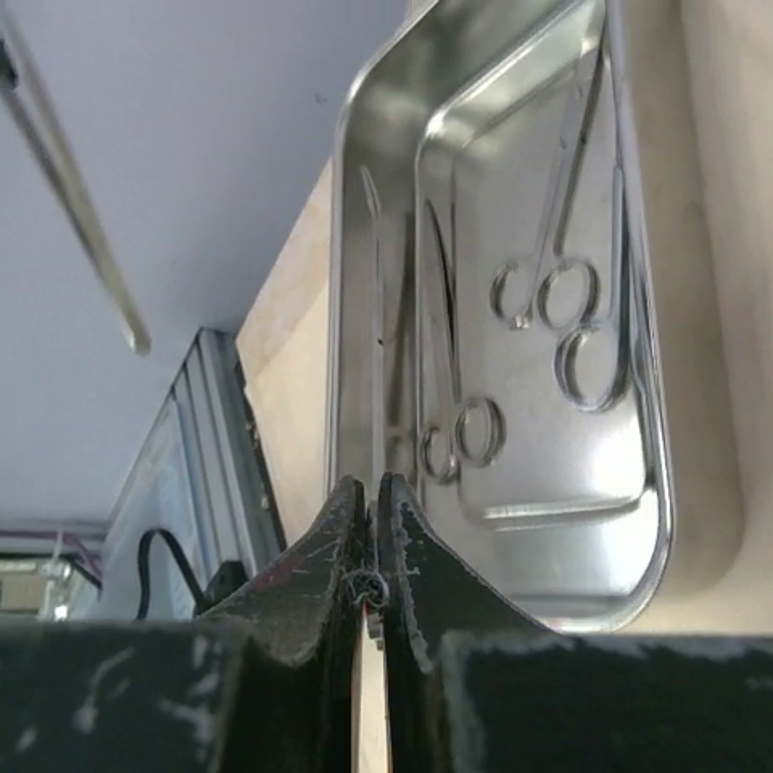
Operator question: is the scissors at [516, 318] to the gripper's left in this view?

no

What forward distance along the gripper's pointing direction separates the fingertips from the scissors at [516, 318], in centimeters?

11.7

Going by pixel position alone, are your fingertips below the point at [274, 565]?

no

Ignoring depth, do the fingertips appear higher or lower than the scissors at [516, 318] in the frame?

lower

